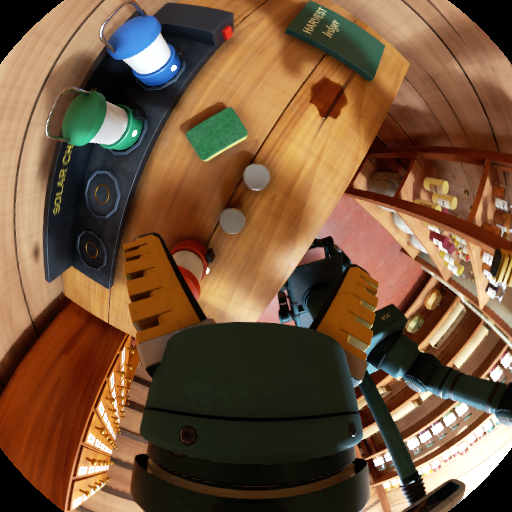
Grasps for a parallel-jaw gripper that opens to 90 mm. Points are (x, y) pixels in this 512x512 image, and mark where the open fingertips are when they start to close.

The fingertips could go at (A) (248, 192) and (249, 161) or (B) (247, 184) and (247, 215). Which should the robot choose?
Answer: A

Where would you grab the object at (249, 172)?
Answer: [[253, 194], [256, 159]]

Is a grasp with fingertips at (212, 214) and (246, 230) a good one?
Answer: Yes

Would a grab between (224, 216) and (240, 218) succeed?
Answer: No

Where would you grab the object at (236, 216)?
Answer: [[215, 215], [249, 219]]

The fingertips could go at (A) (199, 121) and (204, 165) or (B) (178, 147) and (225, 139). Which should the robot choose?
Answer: A

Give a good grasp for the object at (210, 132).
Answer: [[206, 117], [229, 154]]

